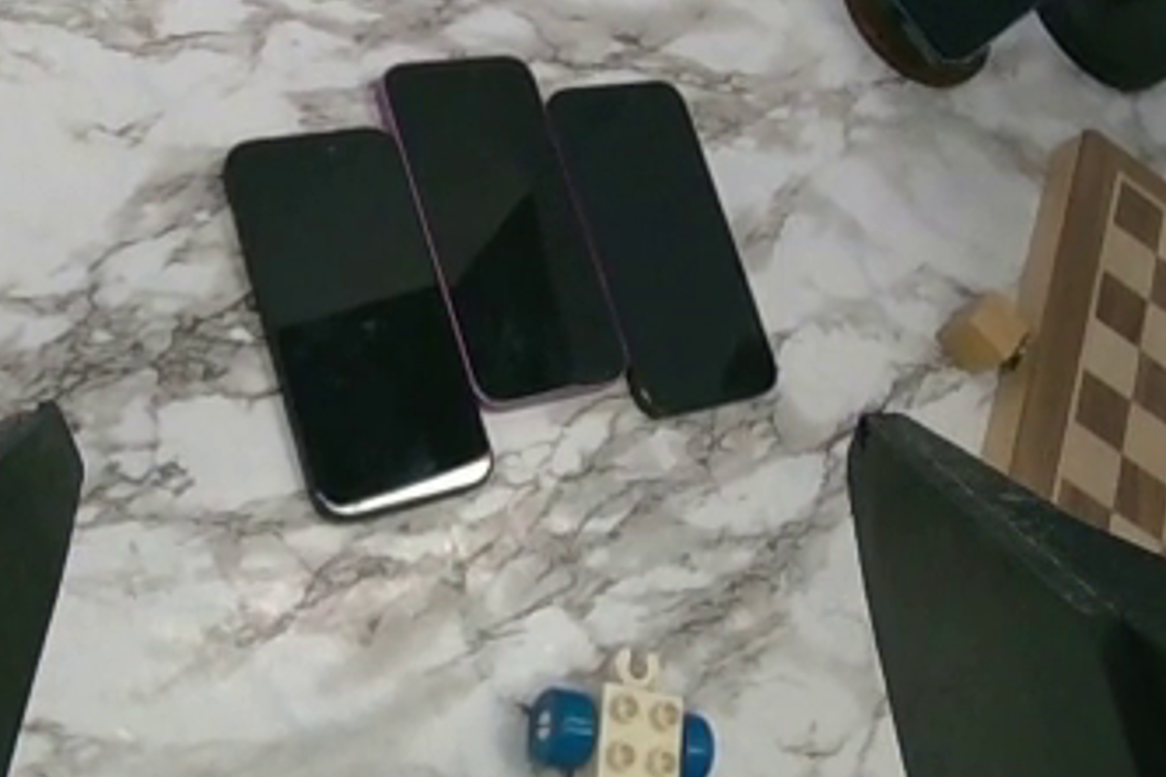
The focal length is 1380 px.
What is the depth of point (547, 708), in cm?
46.8
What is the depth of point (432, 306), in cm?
52.1
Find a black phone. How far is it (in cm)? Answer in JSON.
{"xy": [495, 204], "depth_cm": 55.0}
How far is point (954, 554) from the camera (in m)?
0.12
